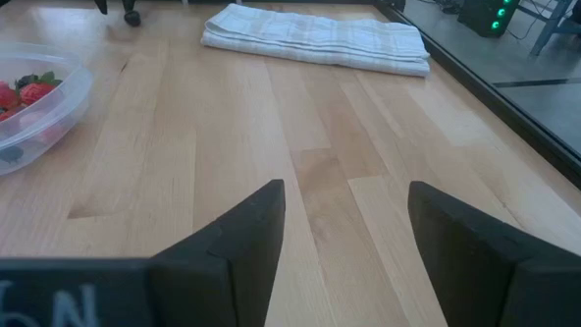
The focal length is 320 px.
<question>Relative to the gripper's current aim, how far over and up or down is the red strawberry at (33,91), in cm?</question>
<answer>Left by 27 centimetres, up by 0 centimetres.</answer>
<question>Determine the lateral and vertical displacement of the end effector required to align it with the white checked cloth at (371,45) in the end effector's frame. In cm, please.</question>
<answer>Right by 8 centimetres, up by 3 centimetres.</answer>
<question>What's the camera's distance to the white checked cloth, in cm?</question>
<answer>About 50 centimetres.</answer>
